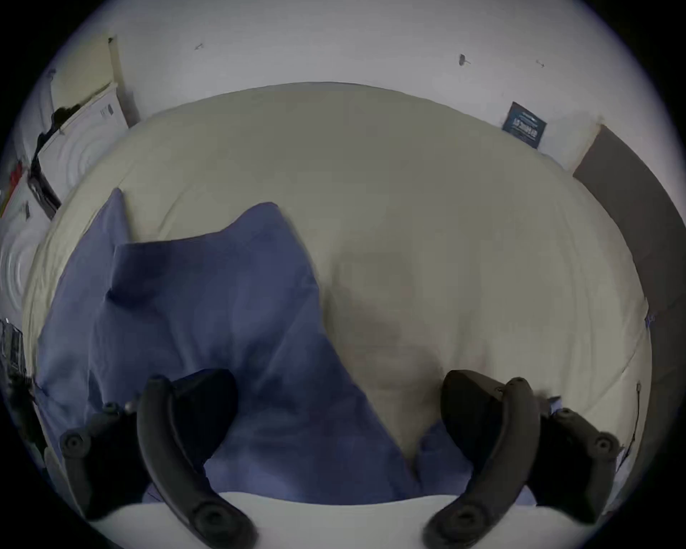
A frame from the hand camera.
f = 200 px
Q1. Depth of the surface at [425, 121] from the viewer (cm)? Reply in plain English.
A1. The surface at [425, 121] has a depth from the camera of 27.1 centimetres.

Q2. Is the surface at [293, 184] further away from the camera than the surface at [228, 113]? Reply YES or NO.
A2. NO.

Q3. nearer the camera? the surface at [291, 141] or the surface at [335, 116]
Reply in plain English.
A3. Of the surface at [291, 141] and the surface at [335, 116], nearest the camera position is the surface at [291, 141].

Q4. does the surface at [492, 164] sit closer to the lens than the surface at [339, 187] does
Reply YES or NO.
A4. NO.

